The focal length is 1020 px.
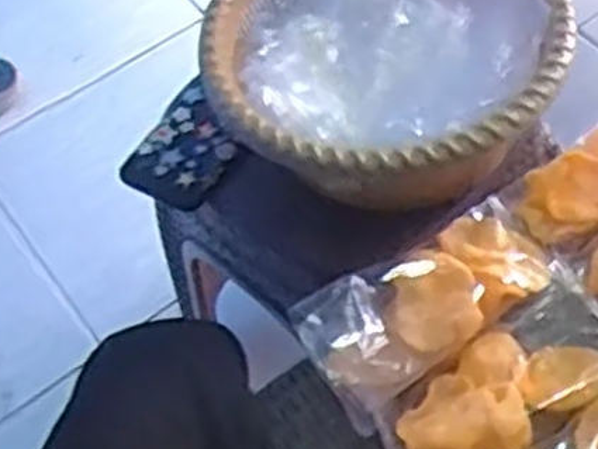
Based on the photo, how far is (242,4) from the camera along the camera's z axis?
0.810 m

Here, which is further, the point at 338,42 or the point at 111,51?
the point at 111,51

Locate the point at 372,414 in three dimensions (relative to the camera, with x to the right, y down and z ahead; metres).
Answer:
(0.050, 0.126, 0.691)

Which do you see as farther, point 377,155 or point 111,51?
point 111,51

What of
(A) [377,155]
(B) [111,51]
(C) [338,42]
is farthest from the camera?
(B) [111,51]

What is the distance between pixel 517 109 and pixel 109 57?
1043 millimetres

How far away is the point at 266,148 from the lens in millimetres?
690

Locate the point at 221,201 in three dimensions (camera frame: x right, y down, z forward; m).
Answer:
(-0.060, -0.019, 0.847)

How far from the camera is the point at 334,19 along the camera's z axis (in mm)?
819

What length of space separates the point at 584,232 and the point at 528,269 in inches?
2.40

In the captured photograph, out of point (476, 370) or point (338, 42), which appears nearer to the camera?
point (476, 370)

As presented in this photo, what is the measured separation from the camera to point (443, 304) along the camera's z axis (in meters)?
0.697

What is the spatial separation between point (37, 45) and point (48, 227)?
0.932 feet

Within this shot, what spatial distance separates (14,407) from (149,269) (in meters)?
0.282

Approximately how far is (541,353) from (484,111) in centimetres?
17.3

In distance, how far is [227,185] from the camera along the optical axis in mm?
840

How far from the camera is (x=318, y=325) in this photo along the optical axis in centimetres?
71.4

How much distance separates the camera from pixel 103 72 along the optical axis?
1.603 meters

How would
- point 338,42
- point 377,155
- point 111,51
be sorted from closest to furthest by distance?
point 377,155 → point 338,42 → point 111,51

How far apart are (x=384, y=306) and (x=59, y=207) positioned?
3.055ft

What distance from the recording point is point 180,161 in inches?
33.55

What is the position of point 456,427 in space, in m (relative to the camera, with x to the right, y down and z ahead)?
(0.106, 0.134, 0.682)

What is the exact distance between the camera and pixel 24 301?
139.2 cm
